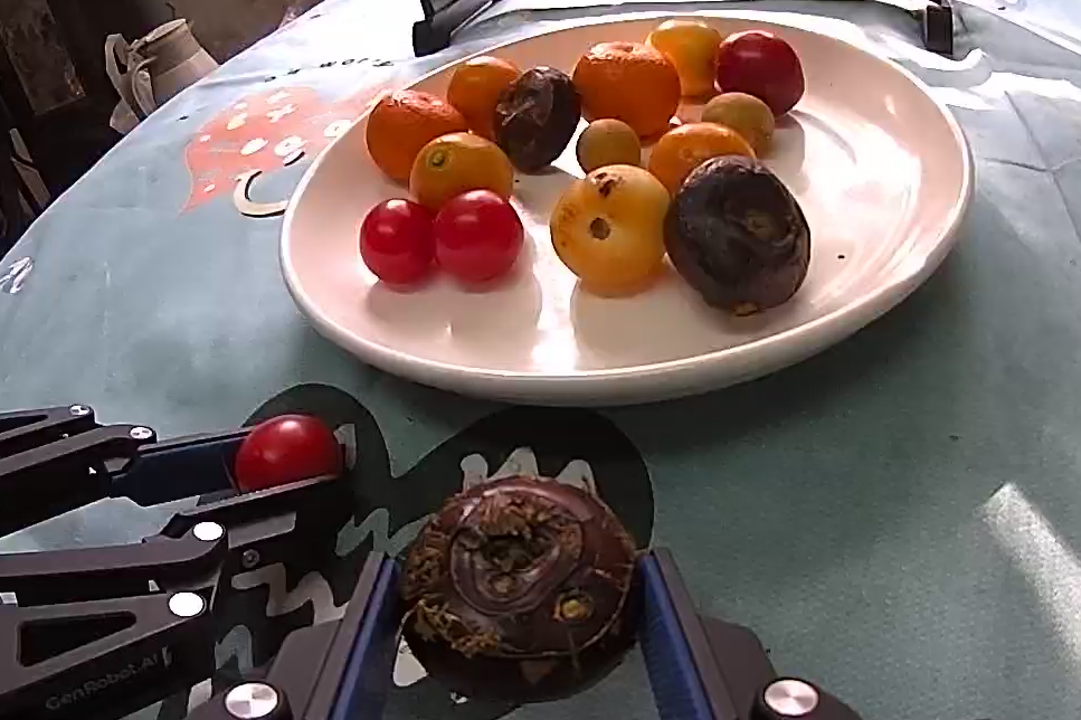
> Tell me the width of the red cherry tomato at (480, 233) in the real world. Answer in centimetres. No need to be exact.
3 cm.
> For this image, determine the depth of the white plate. Answer in centimetres. No need to be exact.
22 cm.
> Before the grasp: does the dark wrinkled fruit at (518, 581) fit within a 7 cm grip aperture?
Yes.
